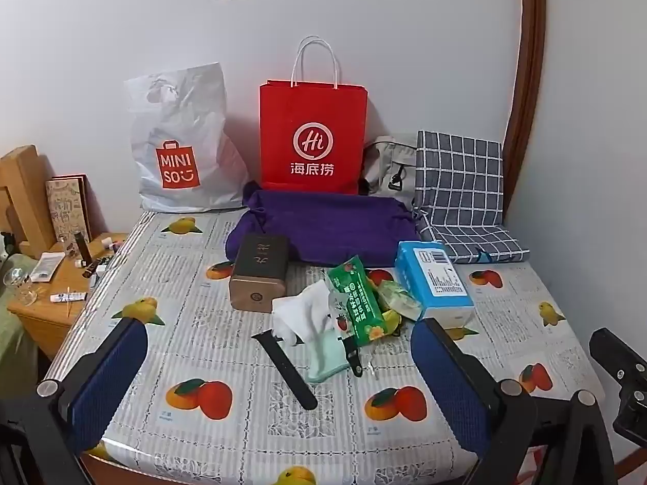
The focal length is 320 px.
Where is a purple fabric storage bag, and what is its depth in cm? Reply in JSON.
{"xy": [321, 225], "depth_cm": 66.7}
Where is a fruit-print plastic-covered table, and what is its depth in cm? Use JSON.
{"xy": [193, 300], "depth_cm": 48.5}
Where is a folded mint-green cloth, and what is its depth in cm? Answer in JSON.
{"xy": [327, 359], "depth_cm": 38.2}
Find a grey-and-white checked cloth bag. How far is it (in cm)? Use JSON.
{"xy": [460, 192], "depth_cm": 64.8}
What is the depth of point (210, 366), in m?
0.38
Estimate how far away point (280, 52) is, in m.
0.67
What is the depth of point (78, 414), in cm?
6.0
